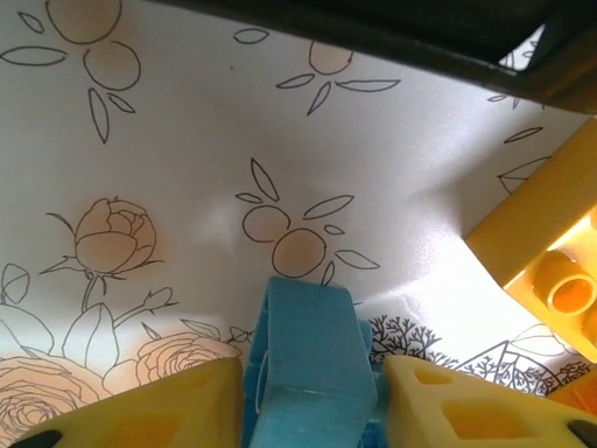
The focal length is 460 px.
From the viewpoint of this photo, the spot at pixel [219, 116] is 86 mm away.
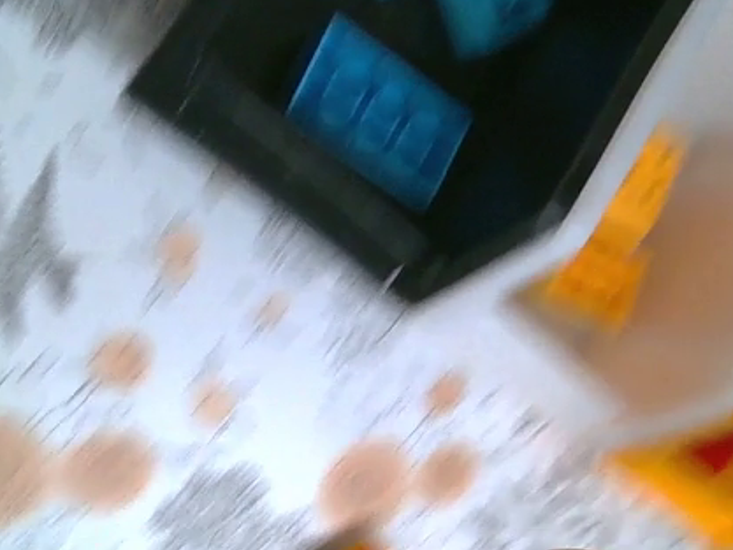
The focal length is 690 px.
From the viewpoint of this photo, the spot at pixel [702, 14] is 235 mm away.
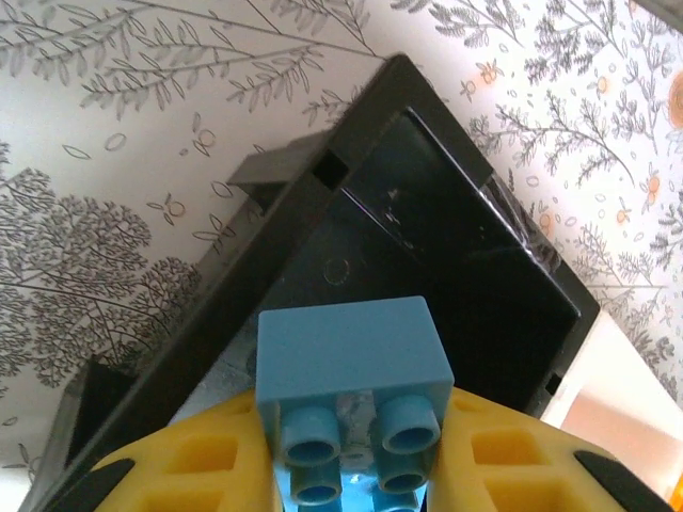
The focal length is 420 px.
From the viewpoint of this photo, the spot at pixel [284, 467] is 75 mm away.
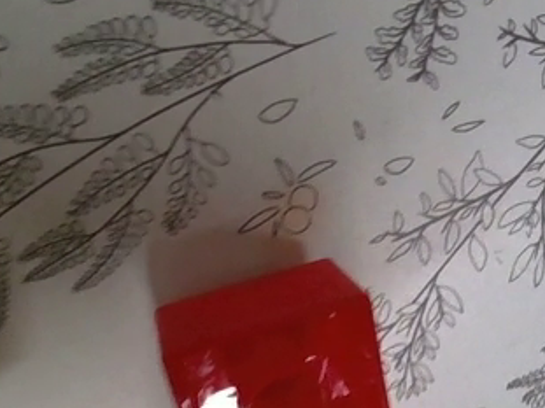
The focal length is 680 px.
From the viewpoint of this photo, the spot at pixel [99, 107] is 108 mm away.
